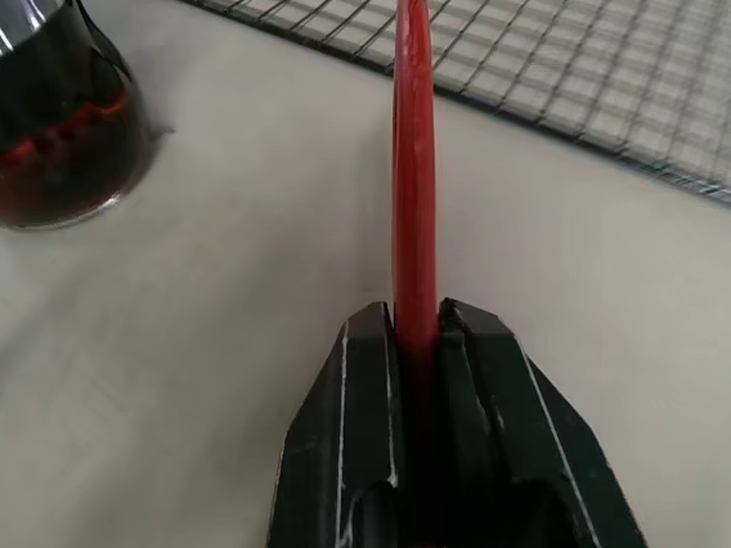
Between the red opener located at x=412, y=196 and the spot at pixel x=494, y=122, the nearer to the camera turns out to be the red opener located at x=412, y=196.
Measured in 3D, the distance from the red opener located at x=412, y=196 to the spot at pixel x=130, y=304 is 82 millimetres.
The spot at pixel x=584, y=319 is at a depth of 122 millimetres.
Measured from the camera, the spot at pixel x=370, y=79 is 163 millimetres away.
The depth of the spot at pixel x=214, y=287 is 125 millimetres.
The vector from the spot at pixel x=214, y=287 to the spot at pixel x=224, y=363 has a length of 20 millimetres.
The camera sees the spot at pixel x=193, y=374 at a depth of 114 millimetres.
